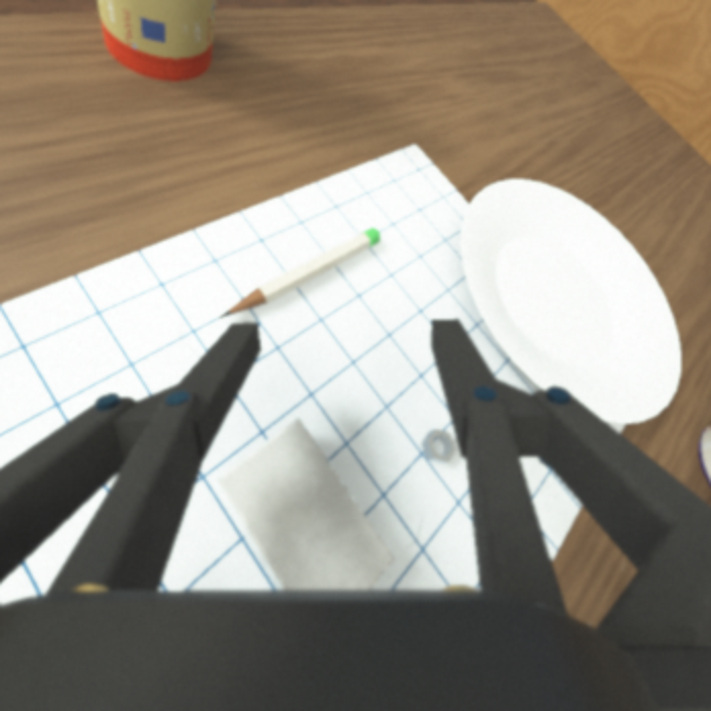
**Question:** Hey, which is nearer the camera, the plate at (571, 299) or the block at (303, 515)?
**Answer:** block

**Question:** What's the range from the camera to the spot at pixel (662, 60) (centimetres)? Round it.
**Answer:** 40

**Question:** How far is the pencil at (305, 272) from me, looking through this camera (centimetres)? Round it.
**Answer:** 19

**Question:** How far back from the lens is the nut at (444, 440) (centimetres)? Round it.
**Answer:** 20

